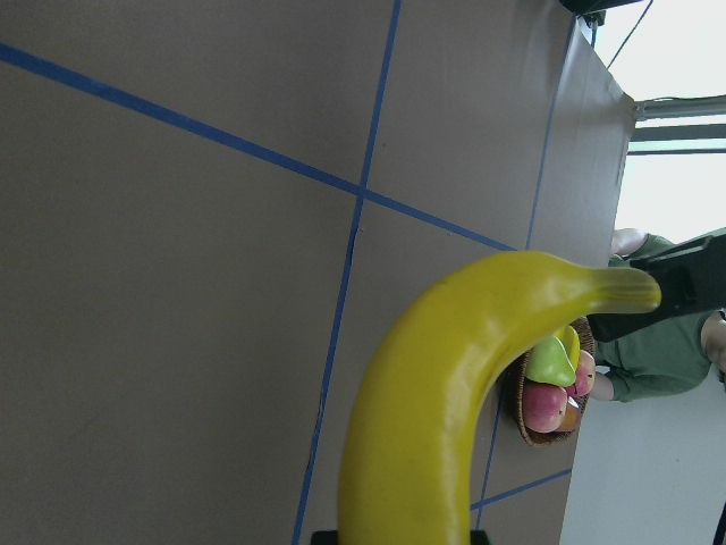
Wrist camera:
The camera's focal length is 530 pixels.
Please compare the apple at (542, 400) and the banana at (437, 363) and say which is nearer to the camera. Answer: Should be the banana.
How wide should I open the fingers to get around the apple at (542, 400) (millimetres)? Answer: About 68mm across.
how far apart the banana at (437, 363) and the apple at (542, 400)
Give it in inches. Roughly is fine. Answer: Best guess: 29in.
